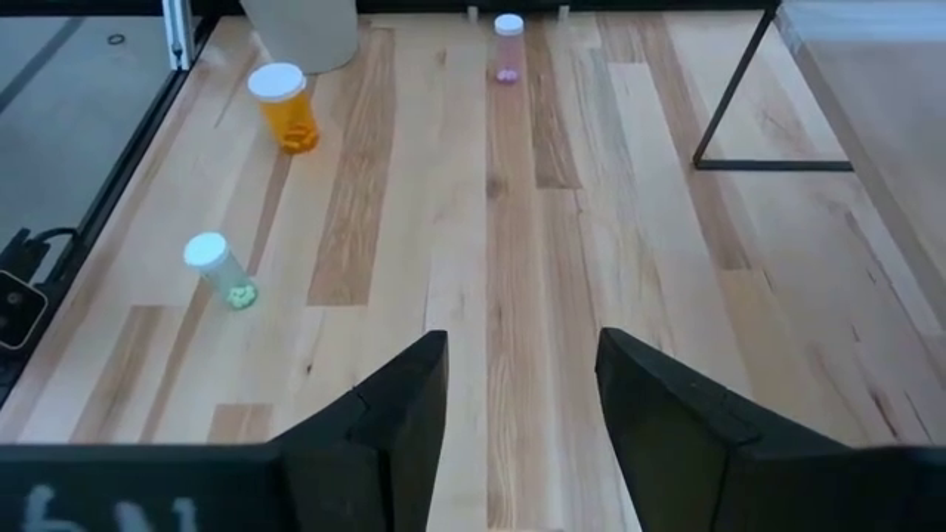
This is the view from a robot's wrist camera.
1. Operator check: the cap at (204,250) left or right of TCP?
Pretty sure it's left.
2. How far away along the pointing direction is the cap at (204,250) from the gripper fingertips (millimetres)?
193 mm or so.
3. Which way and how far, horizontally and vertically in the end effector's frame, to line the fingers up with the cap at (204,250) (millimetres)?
To center the cap at (204,250) on the tool axis, the gripper moves 186 mm to the left and 40 mm down.
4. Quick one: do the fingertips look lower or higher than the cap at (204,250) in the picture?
The fingertips are lower in the picture.
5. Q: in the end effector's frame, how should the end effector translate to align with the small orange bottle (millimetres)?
Roughly 179 mm to the left and 63 mm up.
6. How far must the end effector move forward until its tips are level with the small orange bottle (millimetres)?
It's 330 mm.
